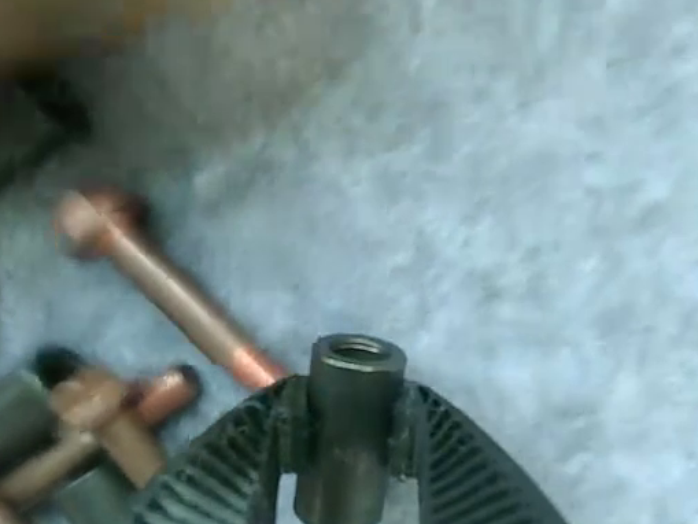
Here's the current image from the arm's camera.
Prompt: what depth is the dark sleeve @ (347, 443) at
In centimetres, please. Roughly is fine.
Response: Around 11 cm

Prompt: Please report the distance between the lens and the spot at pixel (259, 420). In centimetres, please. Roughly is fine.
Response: Around 11 cm

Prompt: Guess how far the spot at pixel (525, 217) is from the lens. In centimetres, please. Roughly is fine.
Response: Around 13 cm

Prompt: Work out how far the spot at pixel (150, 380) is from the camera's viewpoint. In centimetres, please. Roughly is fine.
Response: Around 15 cm

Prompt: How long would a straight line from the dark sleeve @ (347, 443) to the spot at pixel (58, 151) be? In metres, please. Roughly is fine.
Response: Around 0.10 m

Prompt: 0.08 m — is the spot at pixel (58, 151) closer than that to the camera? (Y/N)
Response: N

